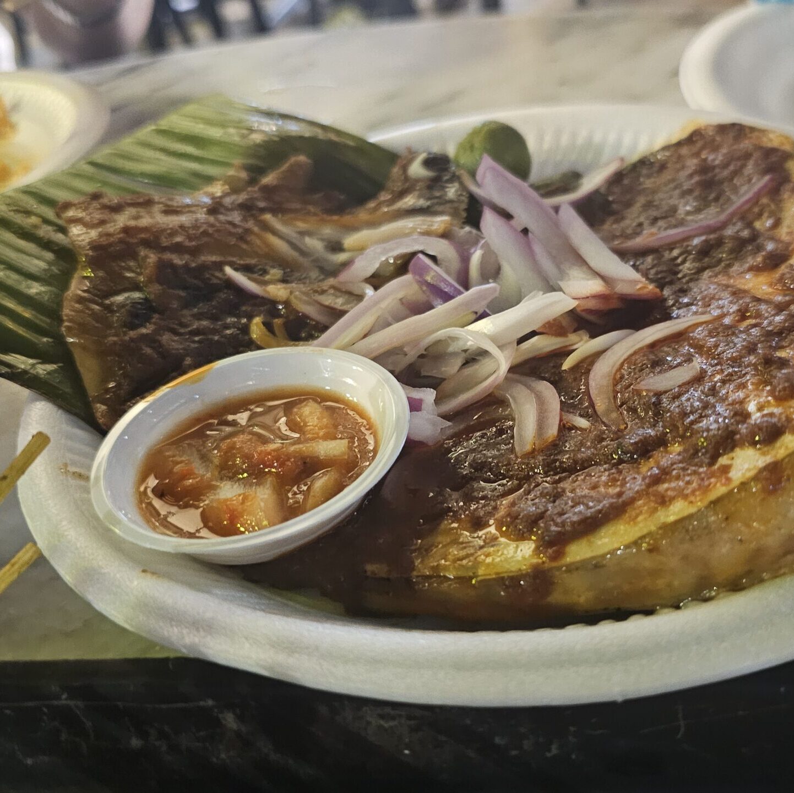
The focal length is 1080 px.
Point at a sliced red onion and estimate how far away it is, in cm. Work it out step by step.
Pixel: (696, 227)
Edges: (612, 249), (776, 182)
Size in the image = sqrt((776 - 612)**2 + (249 - 182)**2) = 177 px
Actual size ~ 4.5 cm
Distance = focal length * actual size / size in the image = 1080 * 4.5 / 177 = 27.5 cm
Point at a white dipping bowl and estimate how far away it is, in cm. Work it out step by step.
Pixel: (238, 387)
Edges: (93, 495), (402, 392)
Size in the image = sqrt((402 - 93)**2 + (495 - 392)**2) = 326 px
Actual size ~ 7.1 cm
Distance = focal length * actual size / size in the image = 1080 * 7.1 / 326 = 23.5 cm
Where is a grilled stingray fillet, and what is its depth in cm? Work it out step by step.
Pixel: (185, 257)
Edges: (64, 333), (449, 162)
Size in the image = sqrt((449 - 64)**2 + (333 - 162)**2) = 421 px
Actual size ~ 11.0 cm
Distance = focal length * actual size / size in the image = 1080 * 11.0 / 421 = 28.2 cm
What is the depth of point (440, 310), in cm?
25.9
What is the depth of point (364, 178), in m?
0.332
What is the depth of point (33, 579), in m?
0.226
